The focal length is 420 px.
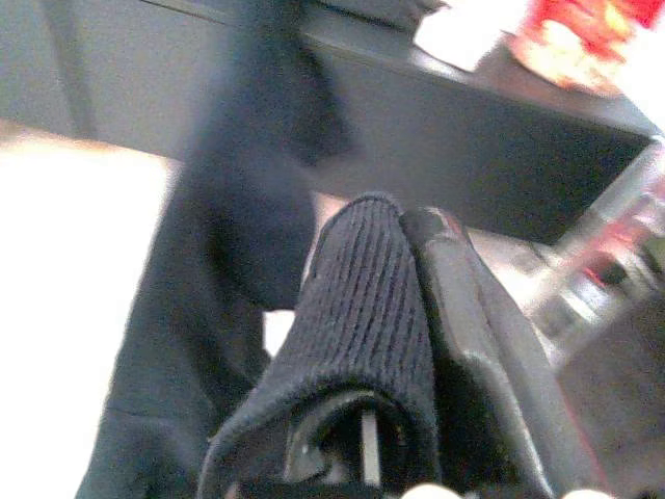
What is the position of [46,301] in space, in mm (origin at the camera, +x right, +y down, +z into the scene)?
(-574, 123, 838)

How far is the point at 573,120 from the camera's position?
79.3cm

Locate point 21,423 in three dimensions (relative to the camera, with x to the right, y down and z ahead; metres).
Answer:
(-0.518, 0.306, 0.697)

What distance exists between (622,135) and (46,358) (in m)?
1.184

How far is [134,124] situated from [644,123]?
3.401 feet

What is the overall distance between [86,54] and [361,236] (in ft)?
2.797

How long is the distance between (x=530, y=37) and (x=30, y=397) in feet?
3.705

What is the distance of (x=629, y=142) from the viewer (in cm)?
83.5

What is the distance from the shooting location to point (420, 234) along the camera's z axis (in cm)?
7.4

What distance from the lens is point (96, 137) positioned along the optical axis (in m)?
0.856

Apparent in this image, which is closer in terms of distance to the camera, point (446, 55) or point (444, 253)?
point (444, 253)

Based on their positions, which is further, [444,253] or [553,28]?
[553,28]

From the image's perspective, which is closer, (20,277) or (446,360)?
(446,360)

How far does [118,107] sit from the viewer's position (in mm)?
804

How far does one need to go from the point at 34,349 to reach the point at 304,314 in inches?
36.34

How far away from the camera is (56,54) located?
731 mm

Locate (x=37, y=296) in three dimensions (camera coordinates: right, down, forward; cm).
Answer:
(-59.3, 11.4, 84.2)

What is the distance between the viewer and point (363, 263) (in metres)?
0.063

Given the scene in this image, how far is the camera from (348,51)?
702 millimetres

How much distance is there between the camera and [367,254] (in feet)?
0.213
